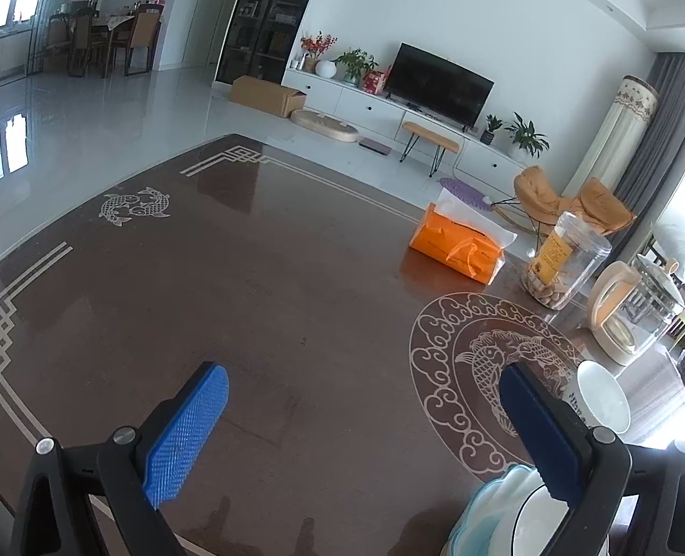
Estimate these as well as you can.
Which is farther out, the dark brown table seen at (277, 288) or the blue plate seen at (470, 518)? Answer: the dark brown table
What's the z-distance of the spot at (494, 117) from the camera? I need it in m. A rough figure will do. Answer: roughly 2.4 m
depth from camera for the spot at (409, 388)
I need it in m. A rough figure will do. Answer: roughly 0.3 m
